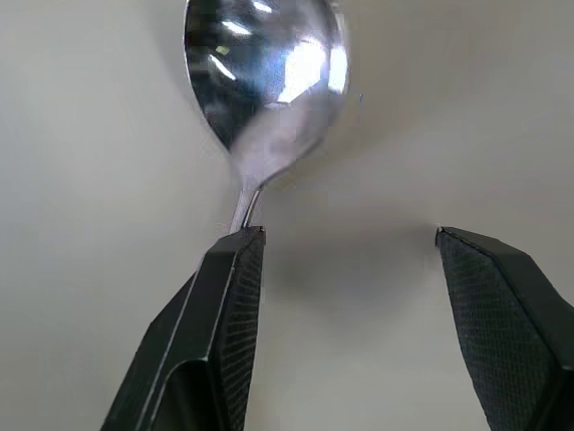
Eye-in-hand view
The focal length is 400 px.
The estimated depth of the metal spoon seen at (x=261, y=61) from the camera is 9.1 centimeters.
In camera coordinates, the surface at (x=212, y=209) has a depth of 10.4 centimeters.
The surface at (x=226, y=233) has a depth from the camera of 10.5 centimeters.
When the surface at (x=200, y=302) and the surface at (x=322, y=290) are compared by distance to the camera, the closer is the surface at (x=200, y=302).
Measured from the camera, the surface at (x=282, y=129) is 9.4 centimeters away.
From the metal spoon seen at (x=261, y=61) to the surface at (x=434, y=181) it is 5.4 centimeters.
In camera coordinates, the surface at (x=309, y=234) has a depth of 10.5 centimeters.
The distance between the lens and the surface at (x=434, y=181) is 10.4 centimeters.
